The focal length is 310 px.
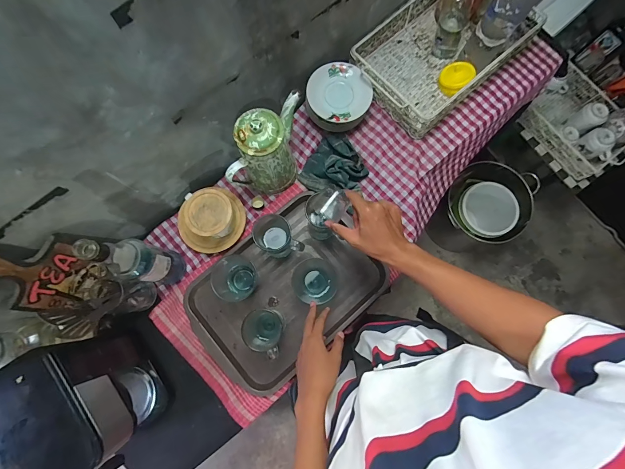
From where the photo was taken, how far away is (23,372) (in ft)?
1.452

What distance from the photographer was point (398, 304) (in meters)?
1.503

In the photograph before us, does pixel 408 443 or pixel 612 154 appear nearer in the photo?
pixel 408 443

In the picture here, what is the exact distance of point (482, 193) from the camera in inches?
51.94

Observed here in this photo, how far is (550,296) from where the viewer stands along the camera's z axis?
144.7 cm

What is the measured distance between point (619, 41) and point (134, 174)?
1539 millimetres

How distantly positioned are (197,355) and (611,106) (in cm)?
156.4

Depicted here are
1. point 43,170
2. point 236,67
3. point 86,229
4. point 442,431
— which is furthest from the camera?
point 86,229

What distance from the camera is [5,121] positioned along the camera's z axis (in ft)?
1.206

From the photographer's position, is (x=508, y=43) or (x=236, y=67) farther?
(x=508, y=43)

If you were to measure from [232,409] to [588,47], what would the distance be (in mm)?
1652

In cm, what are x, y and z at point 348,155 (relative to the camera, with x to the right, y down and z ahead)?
(8.5, -18.8, 72.8)

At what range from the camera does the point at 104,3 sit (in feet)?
1.116

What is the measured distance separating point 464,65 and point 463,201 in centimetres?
63.7

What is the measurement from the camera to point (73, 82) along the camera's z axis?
1.270 feet

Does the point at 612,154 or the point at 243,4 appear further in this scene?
the point at 612,154

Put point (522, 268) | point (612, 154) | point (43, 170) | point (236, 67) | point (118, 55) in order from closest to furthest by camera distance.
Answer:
point (118, 55), point (43, 170), point (236, 67), point (612, 154), point (522, 268)

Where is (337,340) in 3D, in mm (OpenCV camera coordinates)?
(44, 186, 537)

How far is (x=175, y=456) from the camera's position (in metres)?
0.655

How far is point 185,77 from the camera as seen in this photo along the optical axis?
1.615 ft

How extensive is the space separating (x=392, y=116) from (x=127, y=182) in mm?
612

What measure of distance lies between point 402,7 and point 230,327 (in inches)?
34.80

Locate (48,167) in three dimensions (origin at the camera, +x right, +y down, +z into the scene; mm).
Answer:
(-391, -99, 452)
